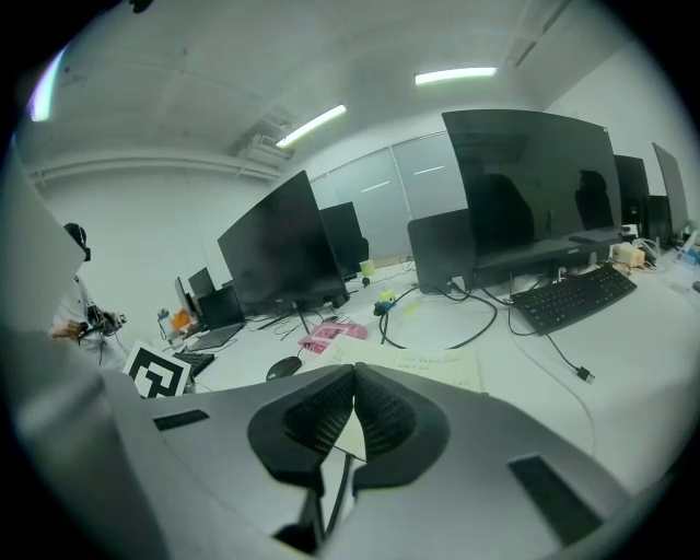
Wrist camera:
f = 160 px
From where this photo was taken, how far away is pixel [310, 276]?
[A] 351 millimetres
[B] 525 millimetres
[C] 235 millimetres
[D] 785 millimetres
B
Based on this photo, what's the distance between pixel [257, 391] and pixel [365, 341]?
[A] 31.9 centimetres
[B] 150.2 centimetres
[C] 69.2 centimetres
A
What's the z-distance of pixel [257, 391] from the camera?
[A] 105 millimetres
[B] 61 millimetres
B
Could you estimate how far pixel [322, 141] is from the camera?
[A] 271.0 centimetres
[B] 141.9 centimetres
A
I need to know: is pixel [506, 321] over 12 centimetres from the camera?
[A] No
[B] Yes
B
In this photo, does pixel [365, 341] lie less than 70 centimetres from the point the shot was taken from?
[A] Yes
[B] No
A
